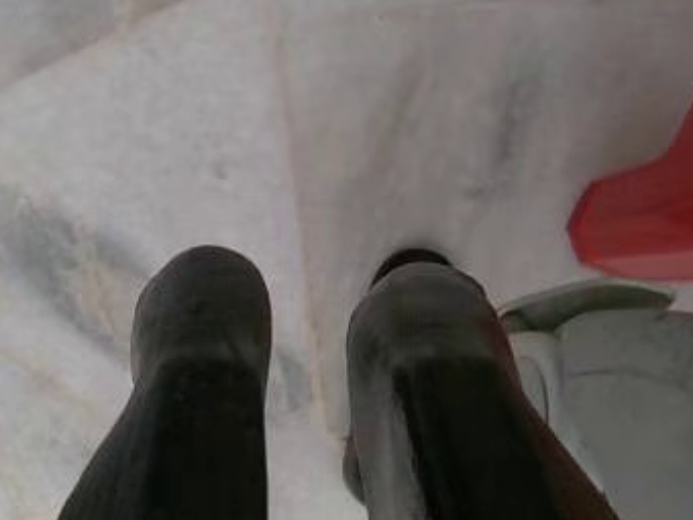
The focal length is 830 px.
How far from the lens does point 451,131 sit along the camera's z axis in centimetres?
64.2

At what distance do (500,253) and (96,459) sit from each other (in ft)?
1.90

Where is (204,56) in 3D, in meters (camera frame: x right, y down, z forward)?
(-0.109, -0.155, 0.629)

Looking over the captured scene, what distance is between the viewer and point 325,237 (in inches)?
25.10

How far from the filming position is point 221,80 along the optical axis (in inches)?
24.81

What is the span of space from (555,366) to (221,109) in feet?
1.34

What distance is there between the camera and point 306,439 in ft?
2.10

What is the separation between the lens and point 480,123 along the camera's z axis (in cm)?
64.3

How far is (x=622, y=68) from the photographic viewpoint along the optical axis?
25.60 inches

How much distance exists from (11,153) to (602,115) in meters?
0.45

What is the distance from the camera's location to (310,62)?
0.63 metres

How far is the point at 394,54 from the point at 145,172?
0.21m

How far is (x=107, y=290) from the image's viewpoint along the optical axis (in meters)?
0.63

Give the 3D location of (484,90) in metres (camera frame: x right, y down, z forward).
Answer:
(0.101, -0.127, 0.643)

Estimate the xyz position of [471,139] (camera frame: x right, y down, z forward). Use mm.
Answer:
(92, -90, 643)

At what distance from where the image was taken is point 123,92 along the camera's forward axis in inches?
24.68

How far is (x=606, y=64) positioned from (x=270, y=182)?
0.27 meters

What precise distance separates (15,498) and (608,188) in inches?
19.84
